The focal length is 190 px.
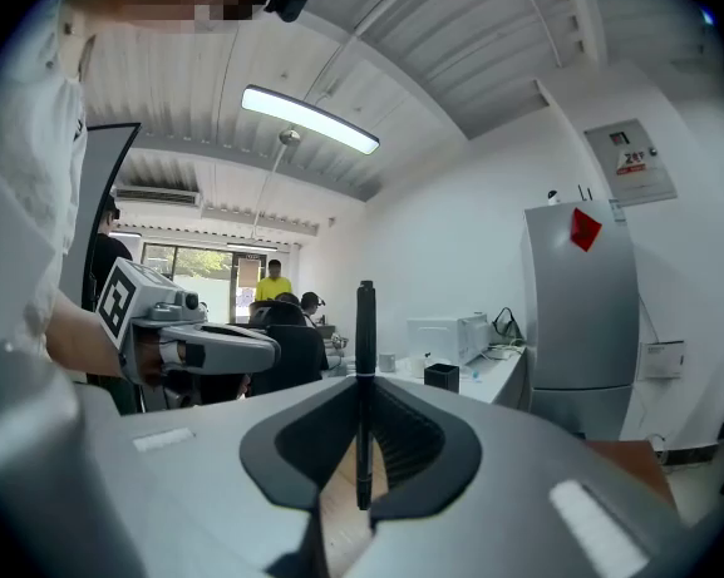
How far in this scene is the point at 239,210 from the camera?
3074 millimetres

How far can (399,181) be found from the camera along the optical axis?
7.273 ft

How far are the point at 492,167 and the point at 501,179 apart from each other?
0.542ft

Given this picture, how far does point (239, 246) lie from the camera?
3877 millimetres

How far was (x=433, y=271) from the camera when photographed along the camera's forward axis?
1.833 meters

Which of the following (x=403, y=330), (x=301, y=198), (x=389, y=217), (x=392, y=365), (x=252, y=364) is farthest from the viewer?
(x=301, y=198)

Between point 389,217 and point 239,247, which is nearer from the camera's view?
point 389,217

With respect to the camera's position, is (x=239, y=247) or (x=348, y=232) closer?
(x=348, y=232)

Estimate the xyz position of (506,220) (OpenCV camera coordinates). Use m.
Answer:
(1.180, -0.560, 1.262)

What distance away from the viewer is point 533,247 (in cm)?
66.3

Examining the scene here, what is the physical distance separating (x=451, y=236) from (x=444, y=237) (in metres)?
0.069

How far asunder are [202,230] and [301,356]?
4915 millimetres

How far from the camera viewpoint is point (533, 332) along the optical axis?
734 millimetres

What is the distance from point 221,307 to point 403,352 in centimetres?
463.1

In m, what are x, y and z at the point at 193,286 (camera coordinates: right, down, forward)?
(-4.194, -0.029, 3.860)

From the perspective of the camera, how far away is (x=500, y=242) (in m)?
1.315

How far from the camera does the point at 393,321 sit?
2.245 meters
